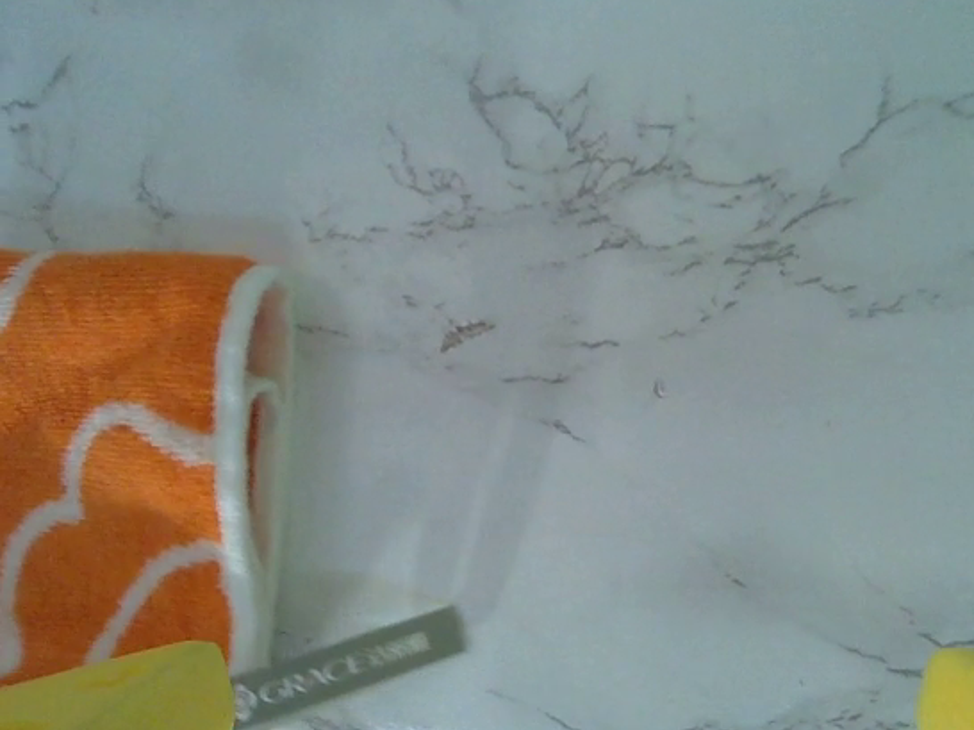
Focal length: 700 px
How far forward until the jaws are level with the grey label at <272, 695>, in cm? 4.8
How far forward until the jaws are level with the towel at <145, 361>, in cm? 8.6
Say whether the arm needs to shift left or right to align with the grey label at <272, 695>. left
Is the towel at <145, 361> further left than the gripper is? yes
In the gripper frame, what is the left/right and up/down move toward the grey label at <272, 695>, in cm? left: 7.0, then down: 5.5
